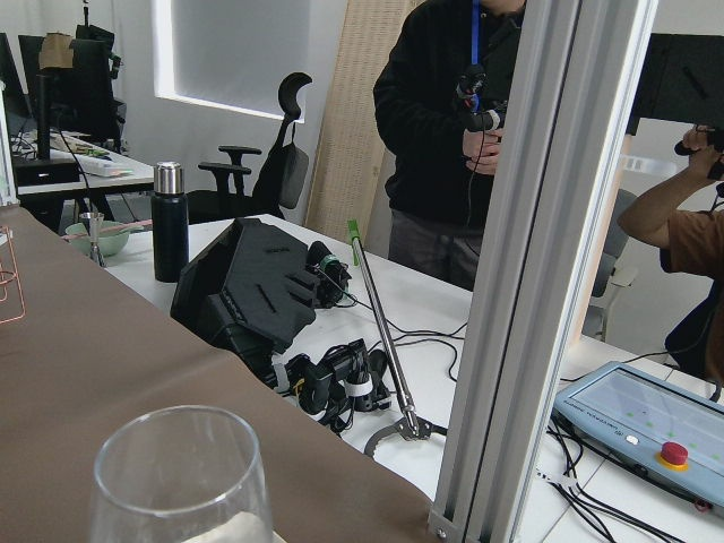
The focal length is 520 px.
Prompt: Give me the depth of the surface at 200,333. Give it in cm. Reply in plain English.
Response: Somewhere near 73.7 cm.

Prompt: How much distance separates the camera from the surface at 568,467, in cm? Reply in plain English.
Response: About 68.1 cm from the camera.

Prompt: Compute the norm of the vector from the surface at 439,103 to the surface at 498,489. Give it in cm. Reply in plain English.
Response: It's about 110.7 cm.

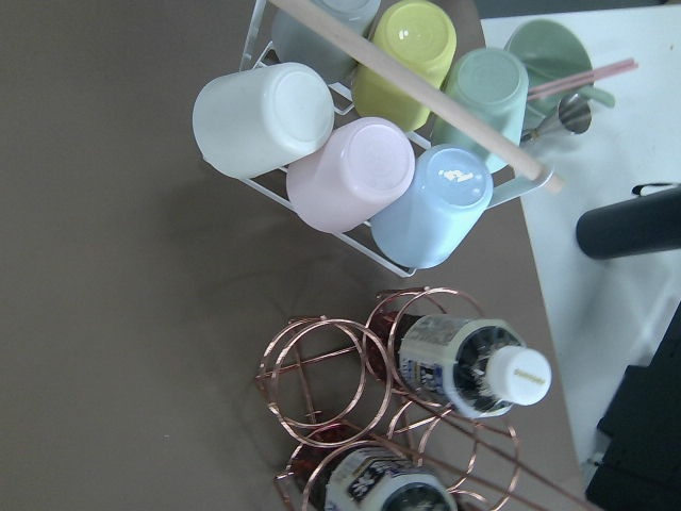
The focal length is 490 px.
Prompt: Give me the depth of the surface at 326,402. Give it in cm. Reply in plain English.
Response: Somewhere near 44.6 cm.

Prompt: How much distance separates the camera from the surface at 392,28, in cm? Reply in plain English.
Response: About 31.8 cm from the camera.

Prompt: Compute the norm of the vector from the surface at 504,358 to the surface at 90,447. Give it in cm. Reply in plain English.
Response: It's about 33.5 cm.

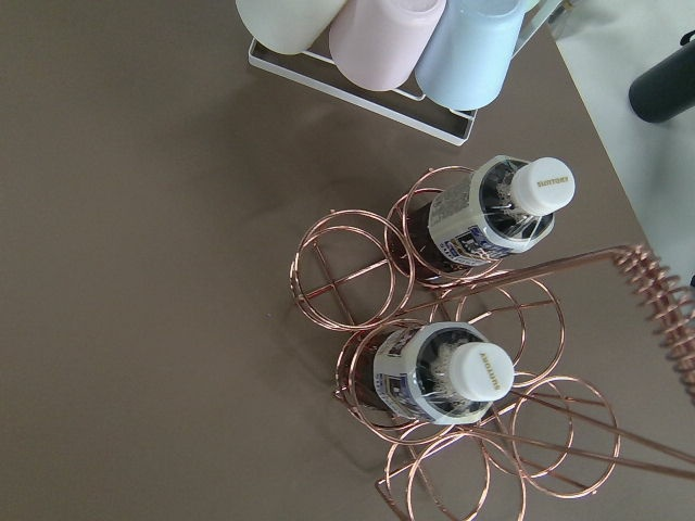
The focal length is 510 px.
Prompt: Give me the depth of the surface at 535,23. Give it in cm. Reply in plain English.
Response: Somewhere near 40.9 cm.

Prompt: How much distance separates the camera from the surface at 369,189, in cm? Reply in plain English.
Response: About 49.3 cm from the camera.

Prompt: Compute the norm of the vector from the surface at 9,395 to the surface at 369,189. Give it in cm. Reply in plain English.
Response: It's about 35.9 cm.

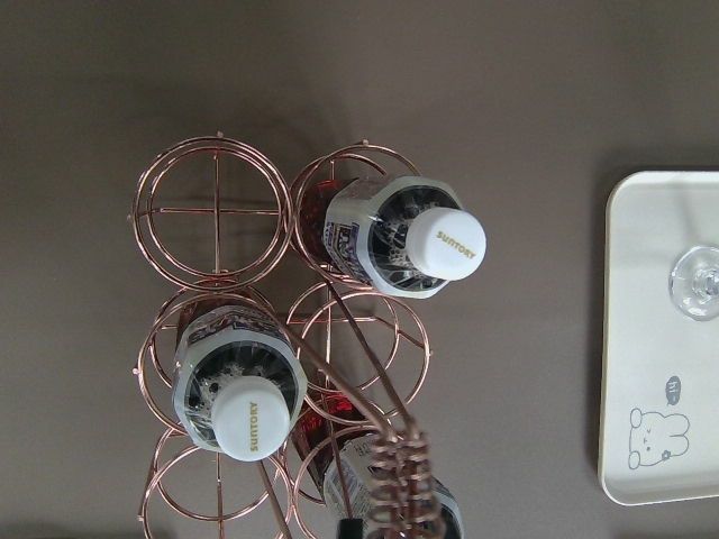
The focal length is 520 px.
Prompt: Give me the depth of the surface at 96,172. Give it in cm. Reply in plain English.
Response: Somewhere near 40.2 cm.

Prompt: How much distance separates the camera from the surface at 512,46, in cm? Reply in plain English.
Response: About 44.1 cm from the camera.

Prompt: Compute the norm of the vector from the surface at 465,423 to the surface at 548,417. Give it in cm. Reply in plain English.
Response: It's about 7.9 cm.

